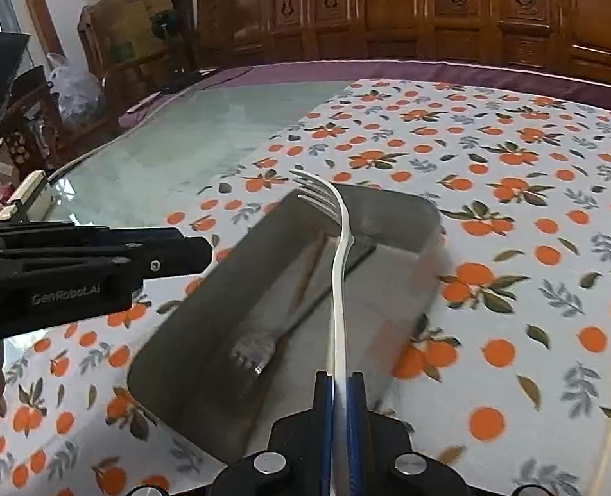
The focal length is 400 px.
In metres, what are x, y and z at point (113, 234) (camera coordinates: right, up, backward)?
(-0.100, 0.009, -0.189)

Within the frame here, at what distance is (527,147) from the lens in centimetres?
39.6

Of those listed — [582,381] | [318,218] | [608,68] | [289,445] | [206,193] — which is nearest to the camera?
[289,445]

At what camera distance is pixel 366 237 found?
12.41 inches

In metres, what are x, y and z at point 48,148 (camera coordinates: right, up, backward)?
(-1.130, 0.463, -1.434)

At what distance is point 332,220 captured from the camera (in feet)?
1.062

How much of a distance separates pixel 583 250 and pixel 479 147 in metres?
0.194

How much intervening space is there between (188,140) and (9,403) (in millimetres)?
514

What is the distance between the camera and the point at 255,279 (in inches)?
11.44

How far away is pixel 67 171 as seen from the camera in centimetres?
75.2

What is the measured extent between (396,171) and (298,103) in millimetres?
326

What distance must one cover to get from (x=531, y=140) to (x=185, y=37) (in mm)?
1888

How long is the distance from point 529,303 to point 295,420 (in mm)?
211

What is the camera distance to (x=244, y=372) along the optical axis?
0.249 m

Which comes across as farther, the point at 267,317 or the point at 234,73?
the point at 234,73

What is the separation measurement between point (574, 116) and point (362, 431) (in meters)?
0.559

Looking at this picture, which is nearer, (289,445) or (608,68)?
(289,445)

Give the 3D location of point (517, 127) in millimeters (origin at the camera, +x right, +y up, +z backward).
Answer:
(266, 162, -438)

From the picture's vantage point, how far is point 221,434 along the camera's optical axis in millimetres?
218

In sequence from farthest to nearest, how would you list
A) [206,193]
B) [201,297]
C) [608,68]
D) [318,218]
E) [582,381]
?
[608,68] > [206,193] > [318,218] > [201,297] > [582,381]

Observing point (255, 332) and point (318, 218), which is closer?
point (255, 332)

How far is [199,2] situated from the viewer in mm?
1705

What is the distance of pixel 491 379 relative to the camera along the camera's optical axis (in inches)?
8.00
